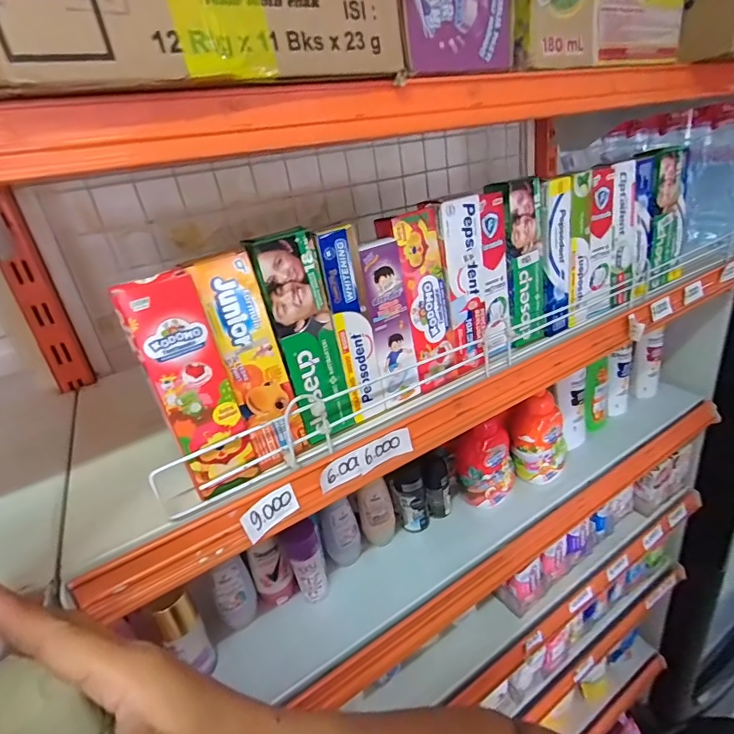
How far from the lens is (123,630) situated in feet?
1.48

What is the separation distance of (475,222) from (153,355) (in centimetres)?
28.2

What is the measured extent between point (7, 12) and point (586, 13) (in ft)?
1.32

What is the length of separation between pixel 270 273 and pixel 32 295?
0.37 meters

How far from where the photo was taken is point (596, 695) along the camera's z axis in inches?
41.69

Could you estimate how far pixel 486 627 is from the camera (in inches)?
26.82

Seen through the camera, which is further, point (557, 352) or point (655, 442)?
point (655, 442)

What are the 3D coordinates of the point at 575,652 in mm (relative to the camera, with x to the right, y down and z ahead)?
(384, 523, 813)

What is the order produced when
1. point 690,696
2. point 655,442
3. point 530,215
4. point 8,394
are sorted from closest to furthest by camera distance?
point 530,215 → point 8,394 → point 655,442 → point 690,696

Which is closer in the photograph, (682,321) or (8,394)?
(8,394)

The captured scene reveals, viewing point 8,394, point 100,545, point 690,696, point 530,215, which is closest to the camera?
point 100,545

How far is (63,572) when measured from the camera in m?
0.29

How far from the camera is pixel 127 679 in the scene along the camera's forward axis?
0.20m

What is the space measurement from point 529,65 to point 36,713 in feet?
1.62

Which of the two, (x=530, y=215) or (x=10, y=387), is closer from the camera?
(x=530, y=215)

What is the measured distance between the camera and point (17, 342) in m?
0.56

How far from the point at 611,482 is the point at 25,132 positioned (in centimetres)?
74.3

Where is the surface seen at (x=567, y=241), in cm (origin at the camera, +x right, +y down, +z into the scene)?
(21.0, -13.2, 44.1)

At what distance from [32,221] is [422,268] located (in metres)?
0.46

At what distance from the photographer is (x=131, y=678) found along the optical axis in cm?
19.6

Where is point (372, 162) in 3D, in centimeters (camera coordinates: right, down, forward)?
(1.0, -33.6, 68.9)

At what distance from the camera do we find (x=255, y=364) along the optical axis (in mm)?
318

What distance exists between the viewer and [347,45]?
245mm
